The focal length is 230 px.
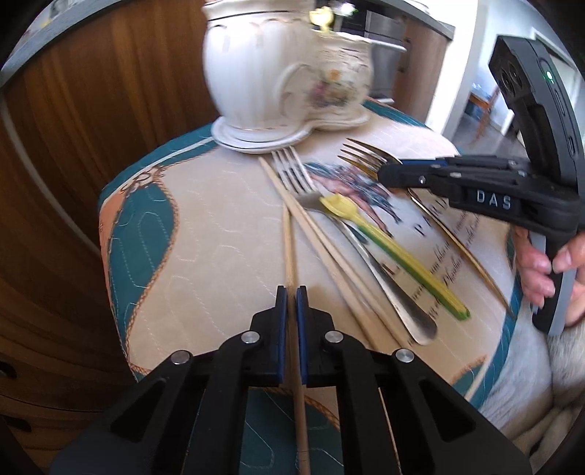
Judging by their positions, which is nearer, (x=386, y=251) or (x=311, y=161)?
(x=386, y=251)

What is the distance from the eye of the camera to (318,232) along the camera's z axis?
15.6 centimetres

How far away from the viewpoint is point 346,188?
7.19 inches

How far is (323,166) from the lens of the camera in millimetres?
198

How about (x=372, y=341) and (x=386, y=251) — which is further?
(x=386, y=251)

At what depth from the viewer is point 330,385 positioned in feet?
0.214

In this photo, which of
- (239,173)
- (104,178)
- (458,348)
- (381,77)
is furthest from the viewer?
(381,77)

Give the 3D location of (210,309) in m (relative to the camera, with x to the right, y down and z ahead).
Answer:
(-0.047, 0.041, 0.123)

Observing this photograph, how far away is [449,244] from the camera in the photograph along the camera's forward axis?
0.498 feet

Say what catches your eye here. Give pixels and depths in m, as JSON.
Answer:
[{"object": "yellow-green pick", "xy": [395, 251], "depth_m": 0.143}, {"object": "gold fork", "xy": [361, 156], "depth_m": 0.210}, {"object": "silver fork", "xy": [300, 179], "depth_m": 0.186}, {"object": "single wooden chopstick", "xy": [289, 249], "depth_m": 0.148}]

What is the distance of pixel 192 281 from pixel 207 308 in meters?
0.021

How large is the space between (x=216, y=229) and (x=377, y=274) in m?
0.115

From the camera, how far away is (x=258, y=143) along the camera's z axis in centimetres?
18.2

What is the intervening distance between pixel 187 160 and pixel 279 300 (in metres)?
0.172

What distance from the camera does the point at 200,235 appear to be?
15.2 centimetres

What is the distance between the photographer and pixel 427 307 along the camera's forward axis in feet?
0.406

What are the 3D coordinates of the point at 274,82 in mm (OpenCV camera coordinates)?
(-11, -115, 135)

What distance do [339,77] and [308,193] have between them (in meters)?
0.117
